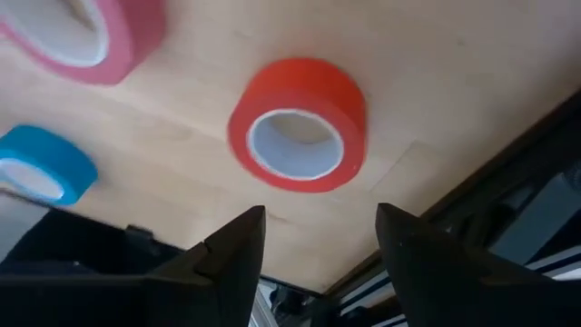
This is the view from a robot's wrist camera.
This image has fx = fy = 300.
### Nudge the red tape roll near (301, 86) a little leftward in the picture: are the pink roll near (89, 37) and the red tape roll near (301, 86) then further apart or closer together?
closer together

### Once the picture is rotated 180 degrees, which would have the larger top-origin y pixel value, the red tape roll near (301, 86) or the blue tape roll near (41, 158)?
the red tape roll

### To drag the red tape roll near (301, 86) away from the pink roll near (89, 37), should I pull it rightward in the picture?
yes

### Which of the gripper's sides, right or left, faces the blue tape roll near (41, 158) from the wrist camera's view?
left

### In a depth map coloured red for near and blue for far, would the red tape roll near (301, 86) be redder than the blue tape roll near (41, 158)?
yes

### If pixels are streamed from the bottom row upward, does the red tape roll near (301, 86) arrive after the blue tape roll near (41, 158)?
yes

